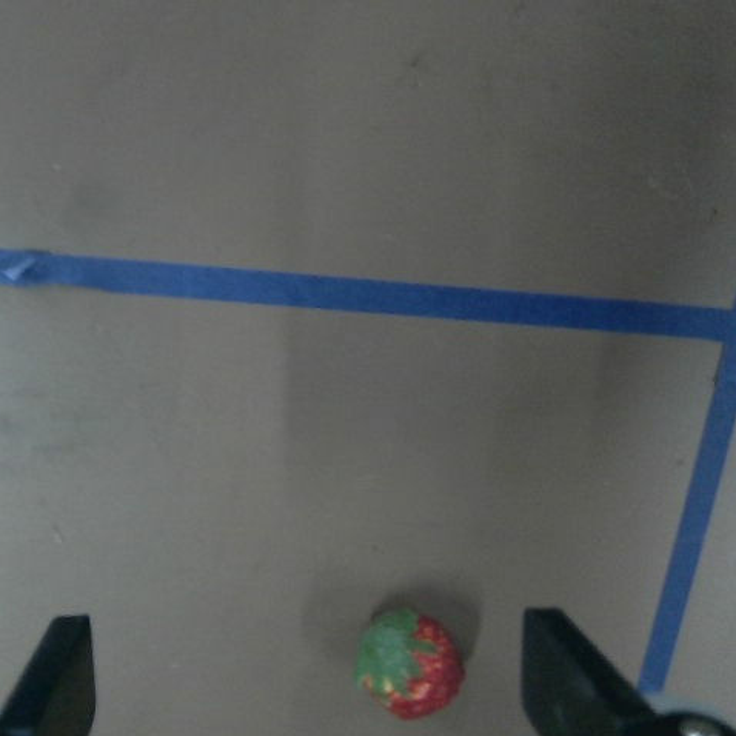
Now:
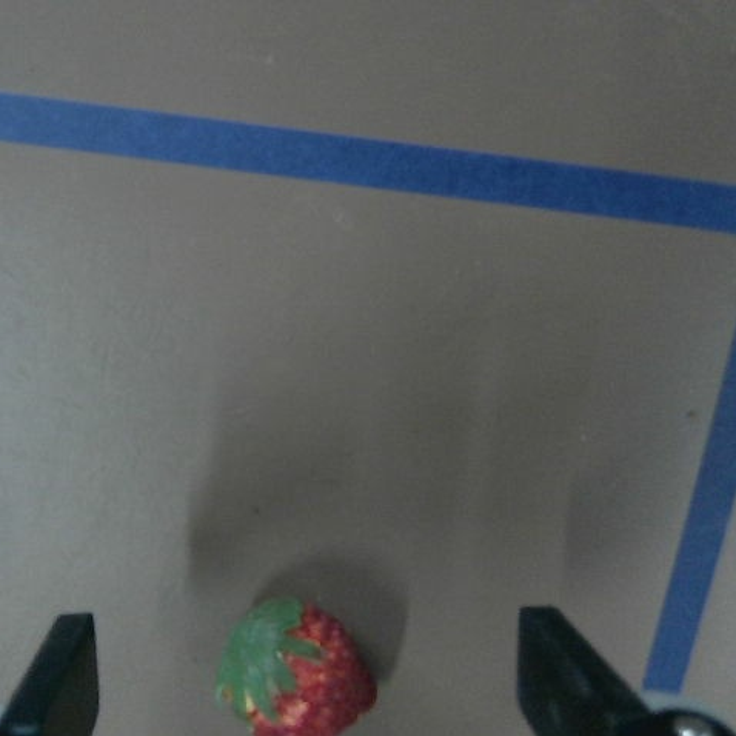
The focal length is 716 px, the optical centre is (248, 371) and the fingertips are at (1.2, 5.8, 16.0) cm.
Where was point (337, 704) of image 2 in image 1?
[449, 682]
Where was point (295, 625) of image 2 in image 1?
[415, 630]
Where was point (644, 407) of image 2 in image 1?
[647, 459]
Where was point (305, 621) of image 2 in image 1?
[420, 626]
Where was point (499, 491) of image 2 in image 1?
[546, 523]
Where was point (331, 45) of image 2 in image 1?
[433, 224]
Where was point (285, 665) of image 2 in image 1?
[413, 659]
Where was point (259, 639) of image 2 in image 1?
[391, 642]
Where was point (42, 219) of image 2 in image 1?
[223, 353]
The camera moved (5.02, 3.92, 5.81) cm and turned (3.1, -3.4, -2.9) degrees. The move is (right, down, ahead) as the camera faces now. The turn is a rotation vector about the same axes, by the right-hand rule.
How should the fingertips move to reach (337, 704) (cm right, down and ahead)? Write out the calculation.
In image 1: (449, 682)
Lens distortion: small
Corrected for the turn = (449, 682) rotated by (-3.1, 3.4, 2.9) degrees = (484, 747)
Parallax in x = 484 - 337 = 147 px
Pixels from centre = 484 - 248 = 236 px
Depth = (focal length * move right - pixels from centre * move ahead) / parallax = (716 * 5.02 - 236 * 5.81) / 147 = (3594.32 - 1371.16) / 147 = 2223.16 / 147 = 15.1 cm
Right of the camera = (x - centre x) * depth / focal length = (337 - 248) * 15.1 / 716 = 1.9 cm
Down from the camera = (y - centre y) * depth / focal length = (704 - 371) * 15.1 / 716 = 7.0 cm
From the fingertips = (right, down, depth) - fingertips = (1.9, 7.0, 15.1) - (1.2, 5.8, 16.0) = (0.7, 1.2, -0.9) cm
Between the fingers? maybe
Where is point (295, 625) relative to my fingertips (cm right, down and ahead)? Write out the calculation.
In image 1: (415, 630)
Lens distortion: small
Corrected for the turn = (415, 630) rotated by (-3.1, 3.4, 2.9) degrees = (450, 689)
Parallax in x = 450 - 295 = 155 px
Pixels from centre = 450 - 248 = 202 px
Depth = (focal length * move right - pixels from centre * move ahead) / parallax = (716 * 5.02 - 202 * 5.81) / 155 = (3594.32 - 1173.62) / 155 = 2420.7 / 155 = 15.6 cm
Right of the camera = (x - centre x) * depth / focal length = (295 - 248) * 15.6 / 716 = 1.0 cm
Down from the camera = (y - centre y) * depth / focal length = (625 - 371) * 15.6 / 716 = 5.5 cm
From the fingertips = (right, down, depth) - fingertips = (1.0, 5.5, 15.6) - (1.2, 5.8, 16.0) = (-0.2, -0.3, -0.4) cm
Between the fingers? yes
